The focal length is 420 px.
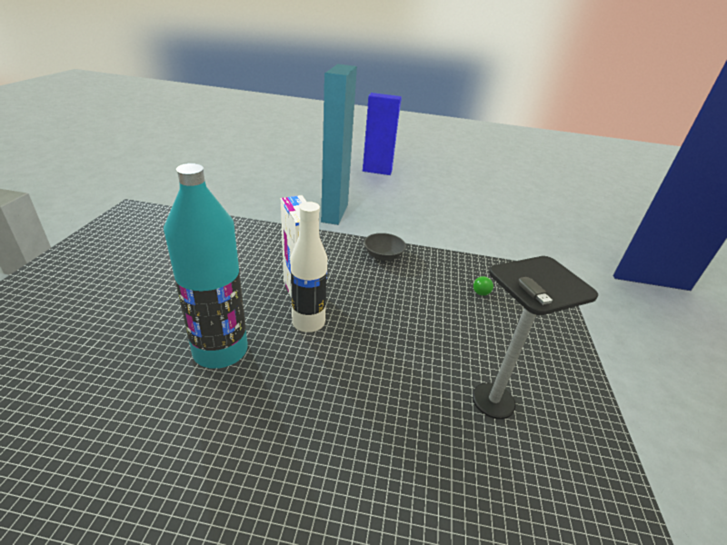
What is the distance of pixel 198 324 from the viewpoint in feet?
1.972

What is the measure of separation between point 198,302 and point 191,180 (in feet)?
0.562

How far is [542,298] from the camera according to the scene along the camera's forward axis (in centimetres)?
46.7

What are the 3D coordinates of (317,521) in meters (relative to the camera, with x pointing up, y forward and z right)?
(-0.290, 0.484, -0.053)

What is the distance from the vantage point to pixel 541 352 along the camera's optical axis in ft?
2.432

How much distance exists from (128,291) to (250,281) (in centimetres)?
22.3

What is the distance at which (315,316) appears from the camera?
721 mm

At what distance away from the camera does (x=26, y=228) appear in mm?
1857

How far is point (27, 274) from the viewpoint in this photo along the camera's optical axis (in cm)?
80.3

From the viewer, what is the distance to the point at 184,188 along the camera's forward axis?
1.672ft

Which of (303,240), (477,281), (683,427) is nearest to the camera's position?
(303,240)

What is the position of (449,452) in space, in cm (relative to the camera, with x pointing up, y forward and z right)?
(-24.6, 56.9, 11.7)

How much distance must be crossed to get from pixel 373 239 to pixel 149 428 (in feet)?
1.940

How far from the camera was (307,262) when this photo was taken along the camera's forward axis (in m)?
0.654

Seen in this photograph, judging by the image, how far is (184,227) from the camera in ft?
1.697

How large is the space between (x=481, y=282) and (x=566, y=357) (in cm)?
20.8

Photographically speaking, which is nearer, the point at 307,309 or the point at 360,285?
the point at 307,309

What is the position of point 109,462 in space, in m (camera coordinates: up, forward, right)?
(-0.238, 0.520, -0.317)

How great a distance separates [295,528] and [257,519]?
4.6cm

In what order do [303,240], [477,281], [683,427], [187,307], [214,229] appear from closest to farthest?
[214,229], [187,307], [303,240], [477,281], [683,427]

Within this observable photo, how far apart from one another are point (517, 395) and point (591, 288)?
0.776 feet

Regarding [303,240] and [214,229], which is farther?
[303,240]
